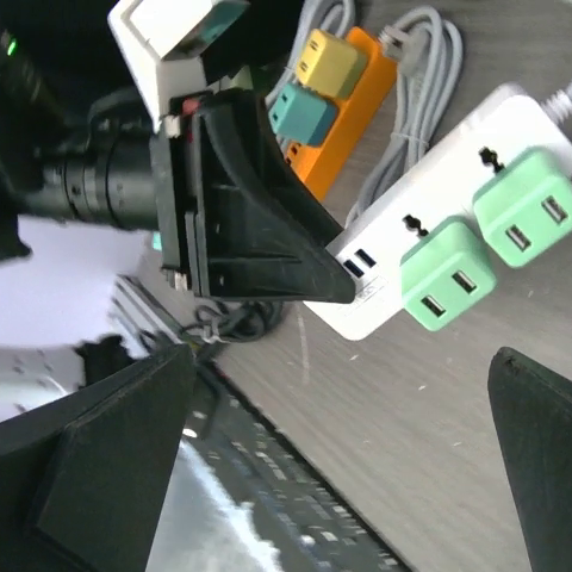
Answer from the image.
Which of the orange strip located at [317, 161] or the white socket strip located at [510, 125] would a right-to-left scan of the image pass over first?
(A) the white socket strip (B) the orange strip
A
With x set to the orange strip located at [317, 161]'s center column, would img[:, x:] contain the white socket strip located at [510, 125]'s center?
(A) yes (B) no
A
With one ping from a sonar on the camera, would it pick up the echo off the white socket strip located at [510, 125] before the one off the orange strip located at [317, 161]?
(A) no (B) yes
B
